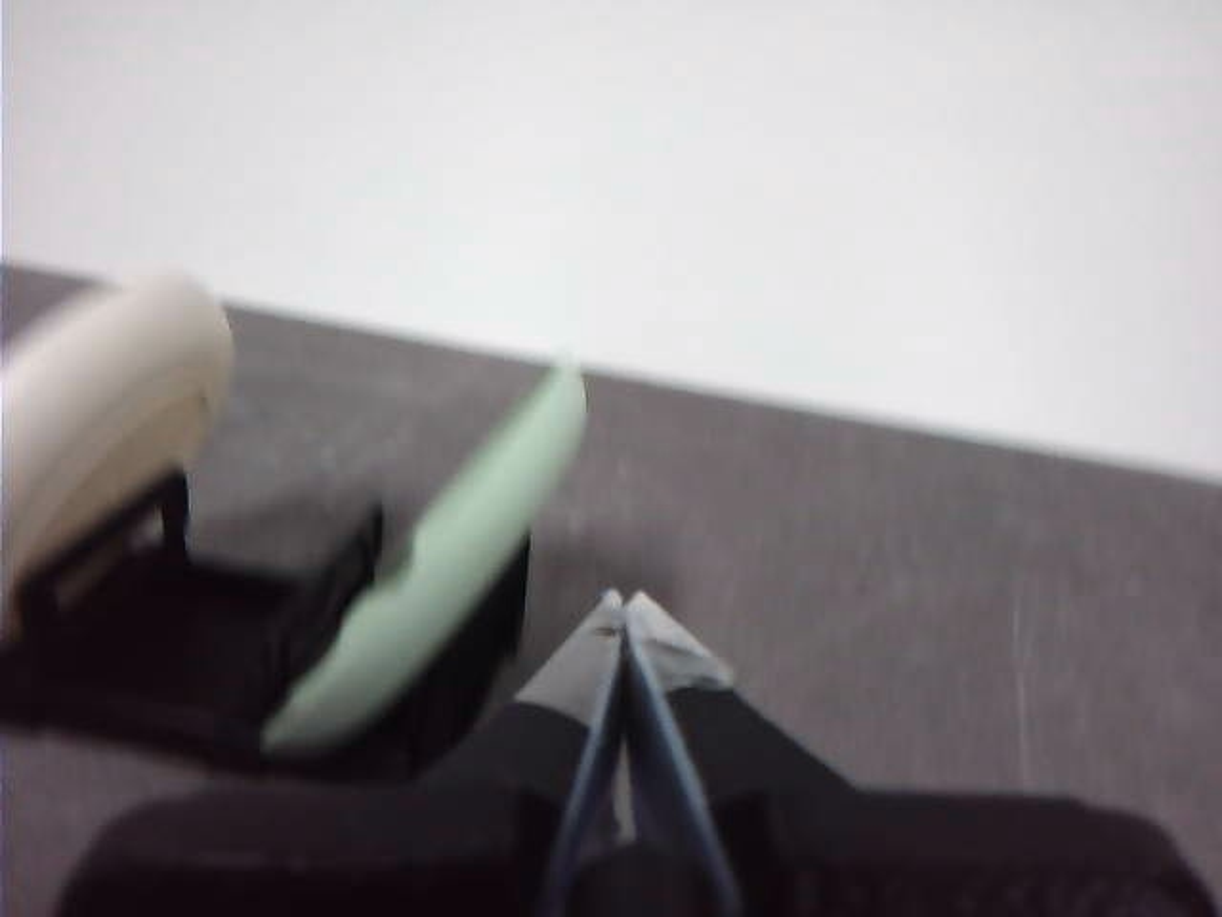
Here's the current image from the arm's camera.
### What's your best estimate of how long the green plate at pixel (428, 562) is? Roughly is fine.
16cm.

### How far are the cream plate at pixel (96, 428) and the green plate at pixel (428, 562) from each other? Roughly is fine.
15cm.

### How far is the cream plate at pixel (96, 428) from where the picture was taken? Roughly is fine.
32cm.

